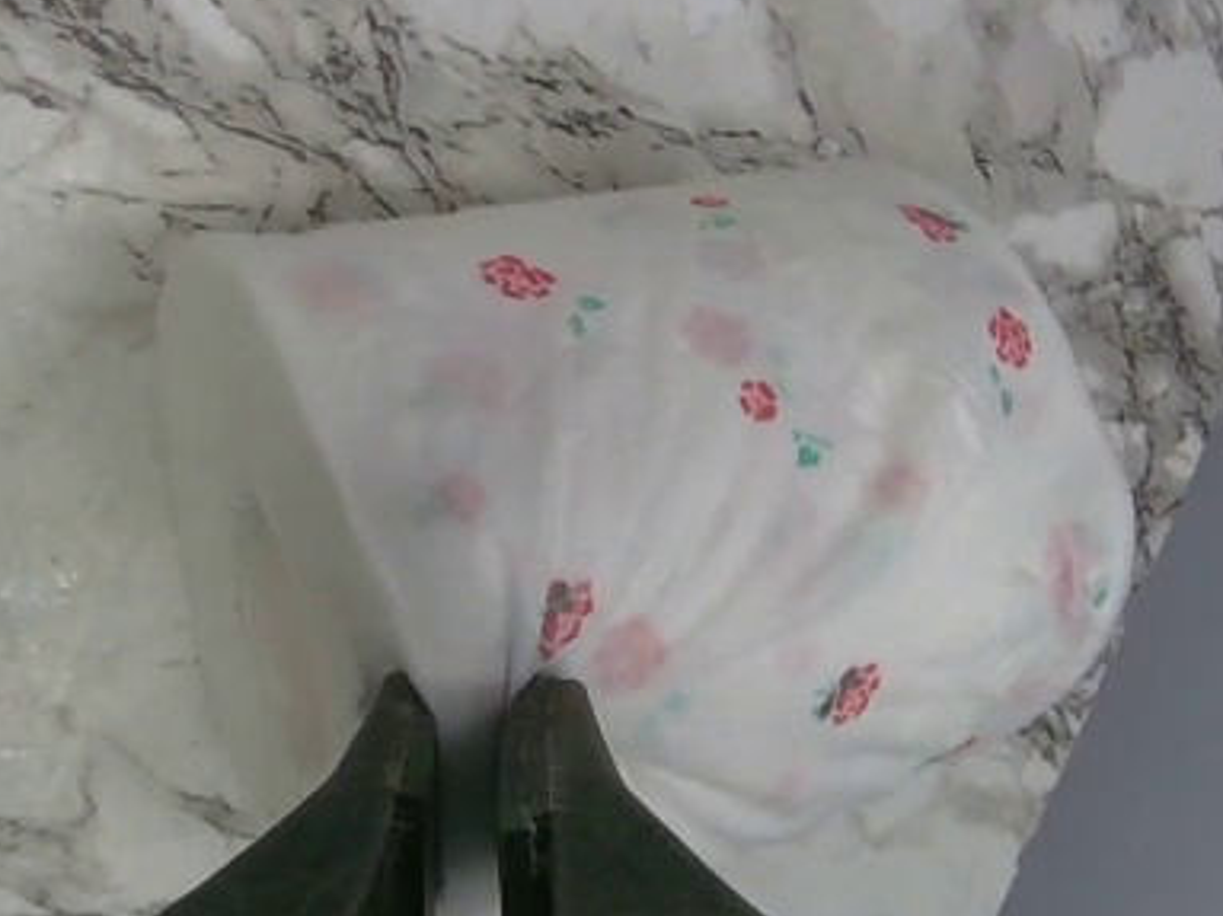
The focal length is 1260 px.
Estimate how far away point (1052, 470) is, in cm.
18.3
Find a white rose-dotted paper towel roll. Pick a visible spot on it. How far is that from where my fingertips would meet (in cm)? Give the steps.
Where the fingertips would meet: at (484, 696), depth ≈ 14.9 cm
White rose-dotted paper towel roll: at (739, 454), depth ≈ 15.8 cm
Ahead = object depth - fingertip depth = 15.8 - 14.9 = 0.9 cm
Right of the fingertips ≈ 3.1 cm
Down from the fingertips ≈ -2.9 cm
Distance = √(ahead² + right² + down²) = √(0.9² + 3.1² + (-2.9)²) = 4.3 cm
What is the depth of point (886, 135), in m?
0.275
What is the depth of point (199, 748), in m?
0.232
